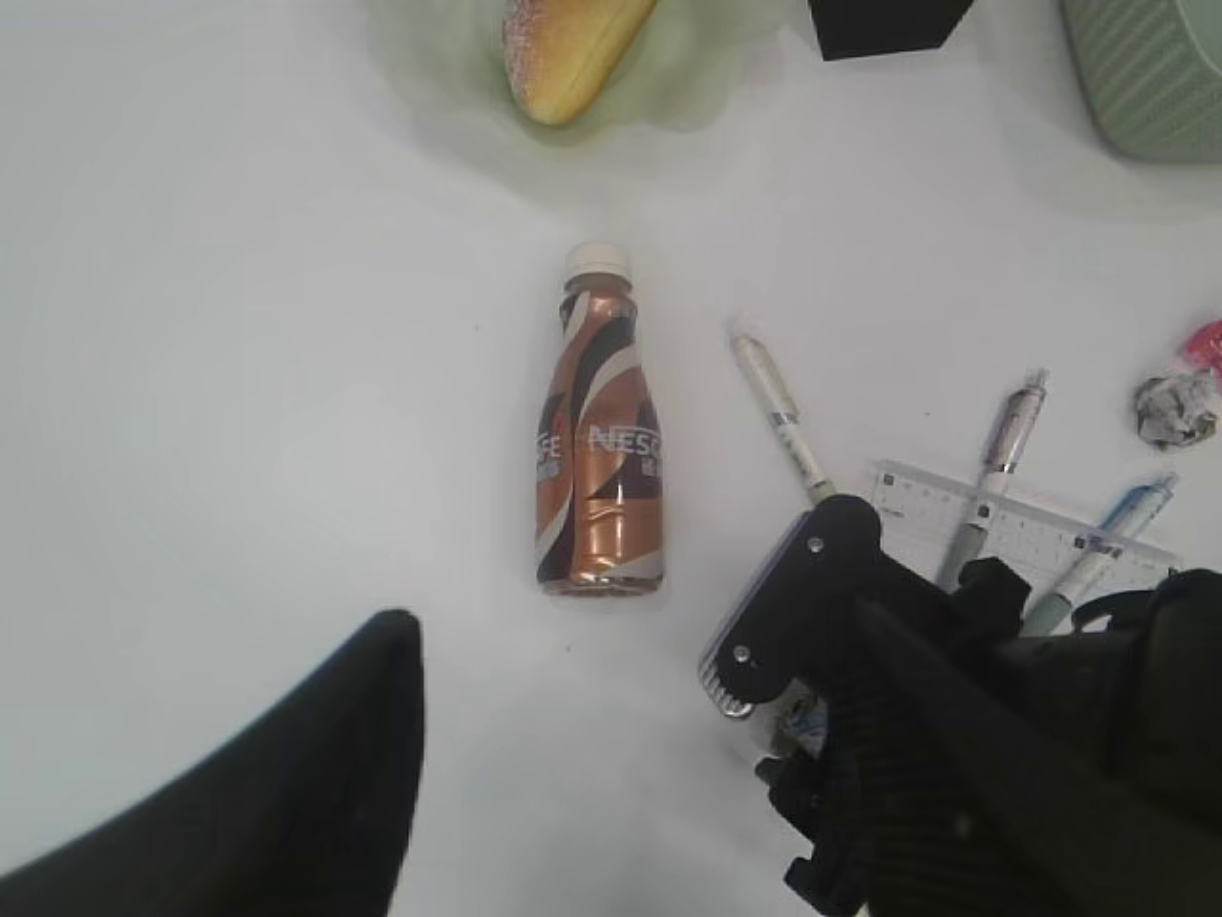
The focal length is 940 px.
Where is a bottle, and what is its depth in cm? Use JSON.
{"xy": [600, 438], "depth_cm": 40.5}
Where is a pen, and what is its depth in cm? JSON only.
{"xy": [1142, 505], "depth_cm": 47.9}
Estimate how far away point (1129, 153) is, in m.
0.53
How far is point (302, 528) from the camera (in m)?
0.44
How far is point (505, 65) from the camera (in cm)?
47.4
